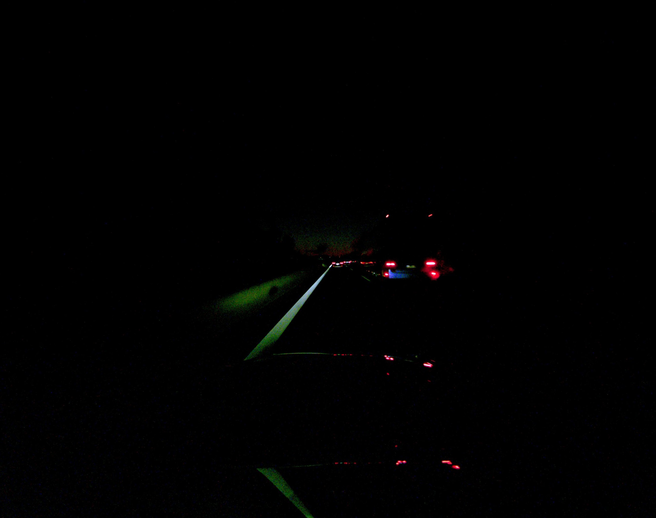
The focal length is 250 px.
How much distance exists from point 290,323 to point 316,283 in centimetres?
950

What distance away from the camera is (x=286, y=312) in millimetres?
6931

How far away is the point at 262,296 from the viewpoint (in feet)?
27.5

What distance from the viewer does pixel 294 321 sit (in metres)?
5.93

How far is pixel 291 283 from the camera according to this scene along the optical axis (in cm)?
1364

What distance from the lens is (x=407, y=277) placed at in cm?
1188

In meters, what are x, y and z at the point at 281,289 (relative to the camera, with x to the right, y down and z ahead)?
(-2.30, 1.41, 11.02)

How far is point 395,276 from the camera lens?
11.9m

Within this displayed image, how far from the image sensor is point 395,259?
468 inches

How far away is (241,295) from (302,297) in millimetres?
3399

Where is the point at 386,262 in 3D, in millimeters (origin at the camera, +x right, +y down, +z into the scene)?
(2905, 268, 13208)

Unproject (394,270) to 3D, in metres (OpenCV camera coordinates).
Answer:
(2.97, 0.62, 11.86)

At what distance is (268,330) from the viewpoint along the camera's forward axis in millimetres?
5100

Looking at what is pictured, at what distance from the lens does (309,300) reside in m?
8.98
